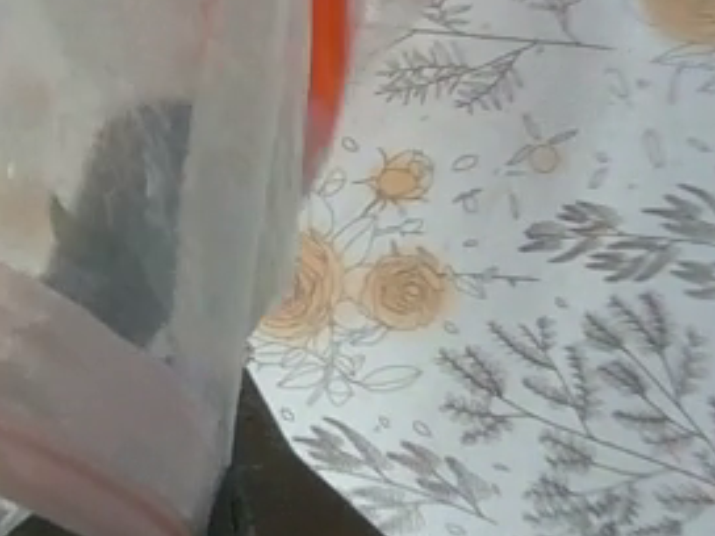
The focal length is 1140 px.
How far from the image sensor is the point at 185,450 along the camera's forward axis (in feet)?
0.346

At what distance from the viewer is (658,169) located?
1.272 feet

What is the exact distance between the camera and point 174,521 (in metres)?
0.090

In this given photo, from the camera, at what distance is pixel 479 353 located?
0.400 m

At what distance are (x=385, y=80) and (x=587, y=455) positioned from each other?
0.145 meters

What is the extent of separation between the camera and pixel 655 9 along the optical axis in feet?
1.257

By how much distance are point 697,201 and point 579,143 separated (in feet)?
0.138

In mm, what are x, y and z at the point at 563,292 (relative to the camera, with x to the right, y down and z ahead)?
(67, 8, 395)

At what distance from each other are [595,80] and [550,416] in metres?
0.114

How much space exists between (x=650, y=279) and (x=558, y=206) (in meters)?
0.038

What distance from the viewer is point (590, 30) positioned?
15.19 inches

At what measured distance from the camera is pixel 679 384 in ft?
1.291

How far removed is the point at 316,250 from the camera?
40.2 centimetres

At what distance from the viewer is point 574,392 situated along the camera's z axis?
39.7cm

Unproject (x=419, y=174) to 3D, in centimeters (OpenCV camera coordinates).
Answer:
(2.0, -3.2, 39.6)

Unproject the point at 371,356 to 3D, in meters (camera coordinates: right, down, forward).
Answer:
(0.004, 0.031, 0.404)
